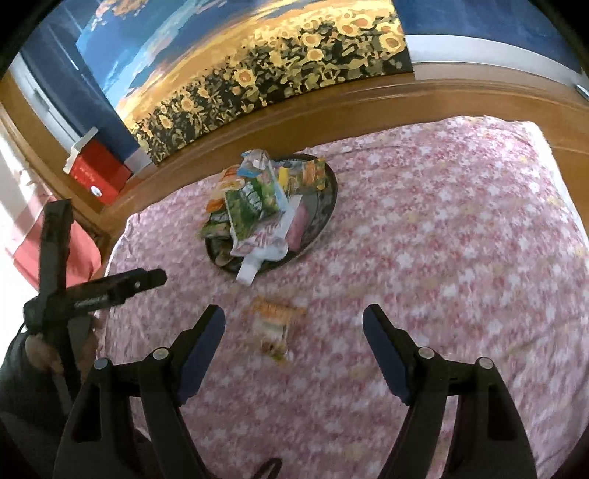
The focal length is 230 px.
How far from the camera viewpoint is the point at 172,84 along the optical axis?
250 mm

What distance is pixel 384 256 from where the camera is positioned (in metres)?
0.182

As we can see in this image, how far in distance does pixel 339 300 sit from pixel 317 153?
0.185 metres

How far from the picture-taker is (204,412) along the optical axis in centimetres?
15.9

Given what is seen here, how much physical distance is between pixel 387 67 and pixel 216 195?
0.270 meters

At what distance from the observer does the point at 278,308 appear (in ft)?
0.567

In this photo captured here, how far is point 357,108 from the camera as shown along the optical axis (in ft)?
0.734

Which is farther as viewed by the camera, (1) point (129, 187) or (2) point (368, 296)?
(1) point (129, 187)

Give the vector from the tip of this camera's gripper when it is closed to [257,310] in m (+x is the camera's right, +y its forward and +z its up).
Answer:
(-0.032, 0.053, -0.016)

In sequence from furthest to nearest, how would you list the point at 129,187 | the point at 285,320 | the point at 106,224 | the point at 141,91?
the point at 106,224 → the point at 129,187 → the point at 141,91 → the point at 285,320

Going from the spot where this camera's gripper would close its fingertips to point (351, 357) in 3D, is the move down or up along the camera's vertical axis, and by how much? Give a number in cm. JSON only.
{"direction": "down", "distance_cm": 4.6}

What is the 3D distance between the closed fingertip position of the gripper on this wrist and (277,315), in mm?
47

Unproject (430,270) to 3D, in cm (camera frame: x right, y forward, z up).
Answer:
(10.8, 15.7, -1.9)

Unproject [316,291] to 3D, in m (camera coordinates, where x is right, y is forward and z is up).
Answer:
(0.019, 0.192, -0.038)

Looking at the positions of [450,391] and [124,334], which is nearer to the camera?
[450,391]

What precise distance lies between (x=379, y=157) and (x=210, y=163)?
25.3cm

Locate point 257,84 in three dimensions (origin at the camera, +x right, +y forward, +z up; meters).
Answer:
(-0.051, 0.251, 0.225)

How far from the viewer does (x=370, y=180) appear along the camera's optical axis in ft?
0.756

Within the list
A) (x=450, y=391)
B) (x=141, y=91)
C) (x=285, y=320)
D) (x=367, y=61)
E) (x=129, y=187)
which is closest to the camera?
(x=450, y=391)

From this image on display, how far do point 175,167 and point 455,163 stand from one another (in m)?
0.421

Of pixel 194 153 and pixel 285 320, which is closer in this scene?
pixel 285 320

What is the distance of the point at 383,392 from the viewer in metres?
0.125

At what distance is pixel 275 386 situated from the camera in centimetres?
16.1

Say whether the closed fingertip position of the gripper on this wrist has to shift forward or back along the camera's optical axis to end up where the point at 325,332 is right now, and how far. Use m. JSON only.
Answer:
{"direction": "forward", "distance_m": 0.040}

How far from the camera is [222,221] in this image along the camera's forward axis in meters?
0.249

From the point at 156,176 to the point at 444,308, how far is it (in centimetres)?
48.5

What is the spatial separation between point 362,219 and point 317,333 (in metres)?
0.114
